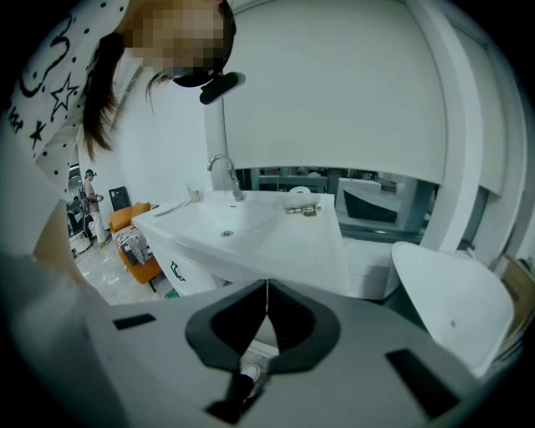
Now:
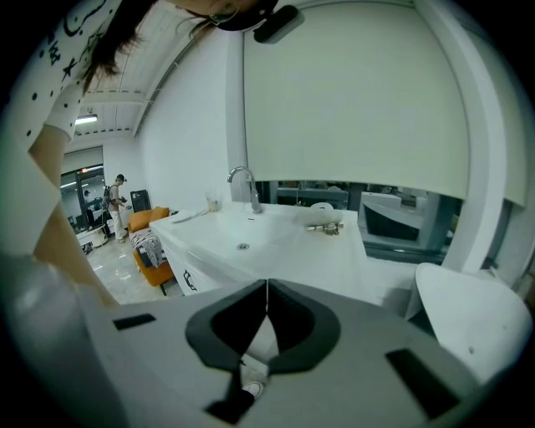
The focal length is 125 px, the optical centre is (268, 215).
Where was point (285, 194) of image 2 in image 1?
[267, 181]
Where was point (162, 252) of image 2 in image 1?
[147, 247]
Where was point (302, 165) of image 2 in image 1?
[281, 151]
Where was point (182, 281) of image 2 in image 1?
[170, 274]
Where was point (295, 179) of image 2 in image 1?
[275, 165]
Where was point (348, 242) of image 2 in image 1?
[325, 222]
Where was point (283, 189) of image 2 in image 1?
[265, 176]
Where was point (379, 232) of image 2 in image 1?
[358, 216]
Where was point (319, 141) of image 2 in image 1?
[298, 128]
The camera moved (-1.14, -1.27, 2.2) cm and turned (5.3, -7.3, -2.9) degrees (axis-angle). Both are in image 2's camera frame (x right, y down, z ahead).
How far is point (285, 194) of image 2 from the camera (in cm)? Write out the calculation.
Same point in image 1: (267, 181)
Lens distortion: small
With the camera's turn undone = (267, 181) rotated by (-5.3, 7.3, 2.9) degrees = (284, 193)
Disparity in x = 284 − 285 = -1 px, too small to triangulate
Depth ≈ 147.6 cm
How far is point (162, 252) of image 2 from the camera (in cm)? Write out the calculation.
Same point in image 1: (147, 247)
Lens distortion: too large to triangulate
Depth ≈ 88.2 cm
